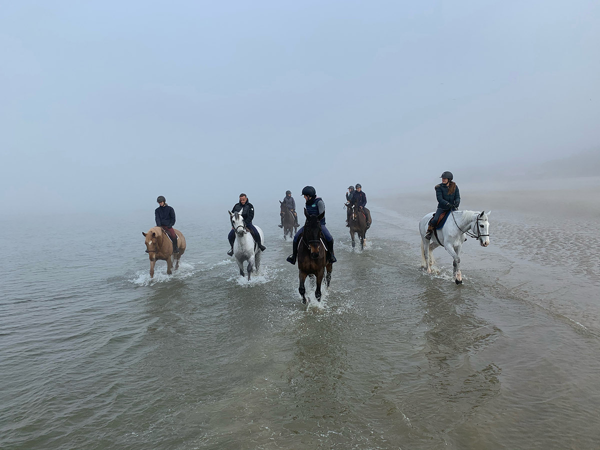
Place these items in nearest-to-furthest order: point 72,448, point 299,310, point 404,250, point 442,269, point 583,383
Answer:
1. point 72,448
2. point 583,383
3. point 299,310
4. point 442,269
5. point 404,250

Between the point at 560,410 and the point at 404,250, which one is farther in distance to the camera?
the point at 404,250

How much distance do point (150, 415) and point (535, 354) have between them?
5.54m

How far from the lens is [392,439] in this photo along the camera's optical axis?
346cm

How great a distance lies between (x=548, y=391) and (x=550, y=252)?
9933 millimetres

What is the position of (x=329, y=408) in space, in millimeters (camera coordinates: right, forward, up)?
(359, 4008, -2252)

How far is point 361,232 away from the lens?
14812mm

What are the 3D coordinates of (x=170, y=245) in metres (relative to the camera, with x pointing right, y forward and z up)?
(-4.47, 11.31, -0.70)

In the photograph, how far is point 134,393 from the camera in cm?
452

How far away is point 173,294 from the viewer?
9.31m

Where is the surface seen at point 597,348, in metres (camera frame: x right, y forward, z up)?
(4.62, 5.08, -1.91)

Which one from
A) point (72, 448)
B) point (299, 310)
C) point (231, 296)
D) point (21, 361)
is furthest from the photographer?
point (231, 296)

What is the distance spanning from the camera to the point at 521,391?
4.16 metres

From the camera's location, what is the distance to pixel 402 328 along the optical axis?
6.34 m

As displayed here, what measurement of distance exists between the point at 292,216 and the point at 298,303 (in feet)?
34.5

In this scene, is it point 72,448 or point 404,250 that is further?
point 404,250

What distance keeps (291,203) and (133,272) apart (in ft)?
29.3

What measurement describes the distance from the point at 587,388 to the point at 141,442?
213 inches

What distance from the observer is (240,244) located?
9719 mm

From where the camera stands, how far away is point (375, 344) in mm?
5695

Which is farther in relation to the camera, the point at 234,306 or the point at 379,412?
the point at 234,306

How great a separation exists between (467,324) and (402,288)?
2.76 metres

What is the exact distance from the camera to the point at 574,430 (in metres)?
3.47
